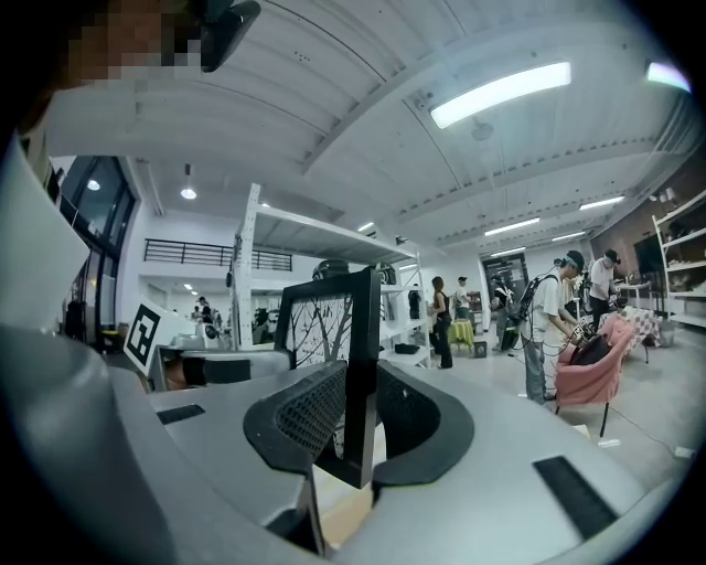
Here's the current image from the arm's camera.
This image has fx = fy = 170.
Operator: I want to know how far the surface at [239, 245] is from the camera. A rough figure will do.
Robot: 1.2 metres.
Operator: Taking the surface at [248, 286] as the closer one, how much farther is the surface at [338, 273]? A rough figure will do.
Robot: 0.8 metres.
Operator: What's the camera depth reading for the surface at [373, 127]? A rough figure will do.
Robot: 1.3 metres.
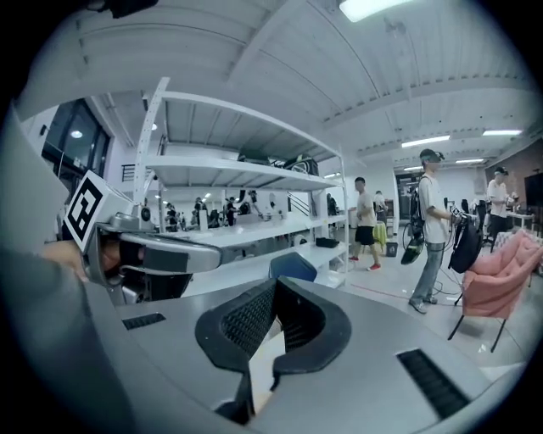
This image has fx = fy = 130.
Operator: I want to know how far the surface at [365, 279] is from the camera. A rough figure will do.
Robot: 1.7 metres.
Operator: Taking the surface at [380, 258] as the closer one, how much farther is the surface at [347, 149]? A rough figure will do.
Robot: 1.0 metres.
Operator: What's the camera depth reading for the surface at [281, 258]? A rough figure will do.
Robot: 0.9 metres.
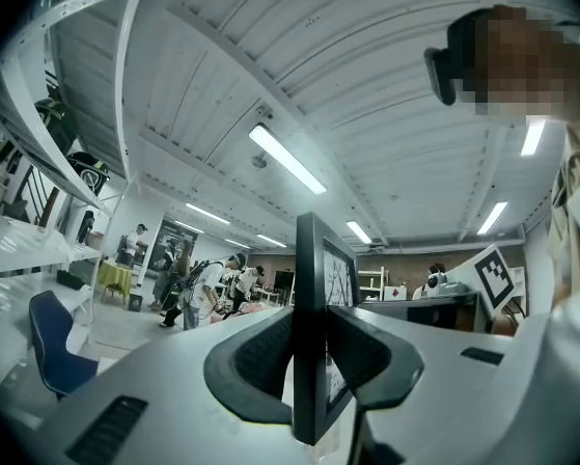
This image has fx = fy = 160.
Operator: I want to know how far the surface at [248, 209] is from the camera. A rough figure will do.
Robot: 4.1 metres.
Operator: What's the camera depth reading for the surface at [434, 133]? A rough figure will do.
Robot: 1.1 metres.
